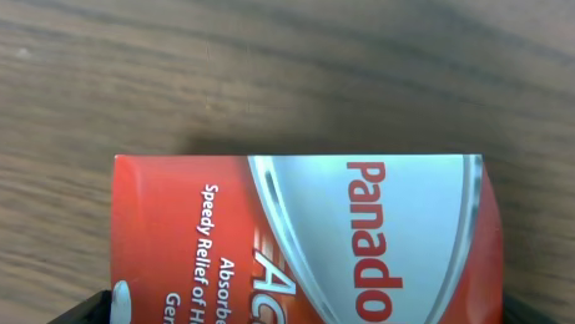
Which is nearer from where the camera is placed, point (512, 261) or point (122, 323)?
point (122, 323)

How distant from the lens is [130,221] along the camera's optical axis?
0.082m

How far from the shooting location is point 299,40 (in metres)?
0.151

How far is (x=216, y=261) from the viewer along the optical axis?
0.078 meters

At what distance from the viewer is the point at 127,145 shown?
0.459 feet

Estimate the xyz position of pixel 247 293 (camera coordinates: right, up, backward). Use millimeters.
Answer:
(-8, -25, -76)

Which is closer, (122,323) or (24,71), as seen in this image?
(122,323)

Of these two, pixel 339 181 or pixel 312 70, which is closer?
pixel 339 181

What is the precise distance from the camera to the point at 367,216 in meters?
0.079

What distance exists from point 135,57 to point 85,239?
0.069 metres

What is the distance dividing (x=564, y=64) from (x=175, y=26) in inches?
5.59

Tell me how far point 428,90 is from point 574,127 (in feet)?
0.157

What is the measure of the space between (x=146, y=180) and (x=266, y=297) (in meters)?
0.034

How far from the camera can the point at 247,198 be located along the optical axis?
0.081 m

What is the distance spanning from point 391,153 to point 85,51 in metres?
0.121

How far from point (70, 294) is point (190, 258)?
6.8 cm

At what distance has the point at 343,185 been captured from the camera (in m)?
0.081

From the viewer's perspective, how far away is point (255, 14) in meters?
0.157

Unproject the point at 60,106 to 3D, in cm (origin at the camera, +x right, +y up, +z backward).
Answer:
(-8.3, 2.0, -14.8)

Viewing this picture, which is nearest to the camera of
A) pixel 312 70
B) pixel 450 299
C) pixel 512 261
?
pixel 450 299

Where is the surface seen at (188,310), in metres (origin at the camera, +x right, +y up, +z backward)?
(-0.019, -0.028, -0.076)

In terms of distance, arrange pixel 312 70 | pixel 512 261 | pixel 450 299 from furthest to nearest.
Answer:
1. pixel 312 70
2. pixel 512 261
3. pixel 450 299

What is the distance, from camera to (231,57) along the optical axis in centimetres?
15.0
